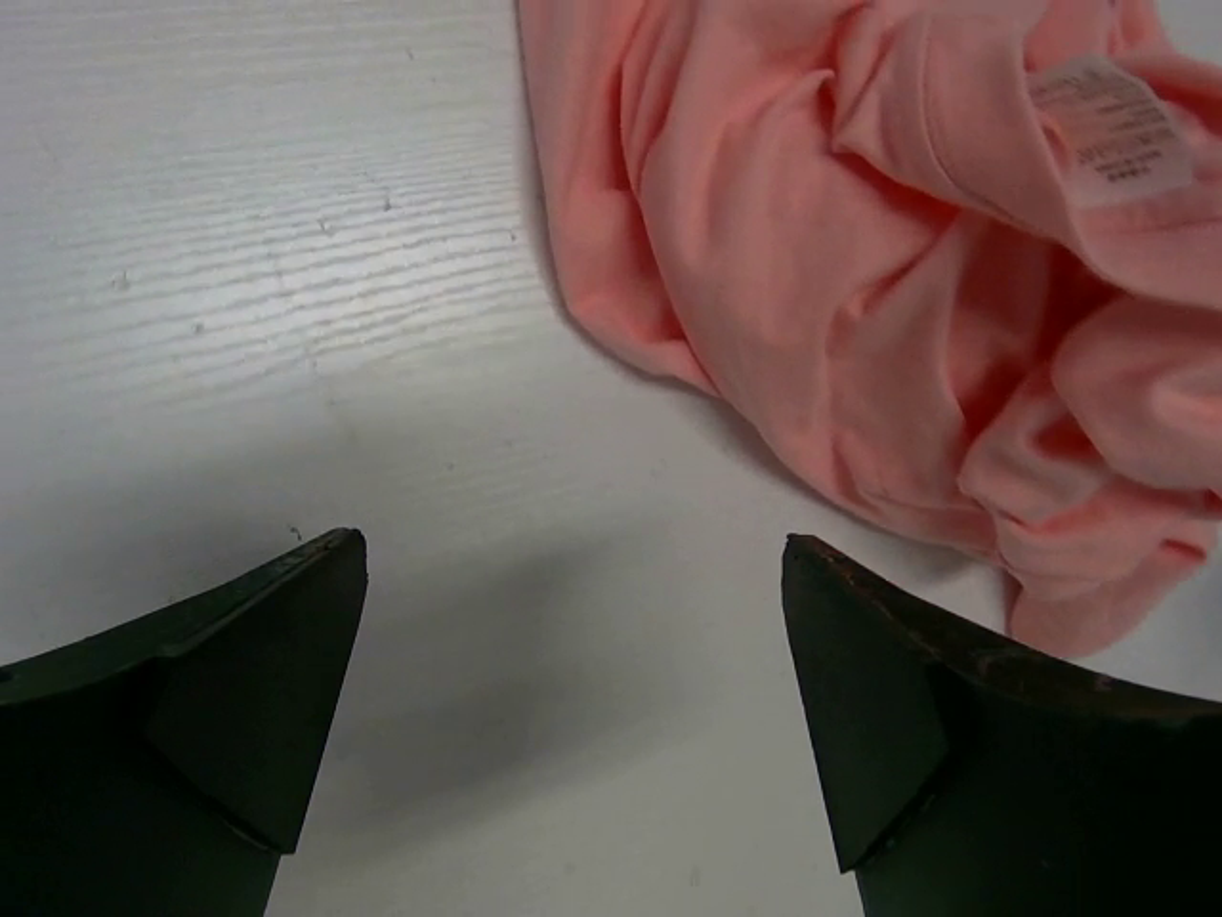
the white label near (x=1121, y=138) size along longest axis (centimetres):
3.2
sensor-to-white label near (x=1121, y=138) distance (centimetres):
15.9
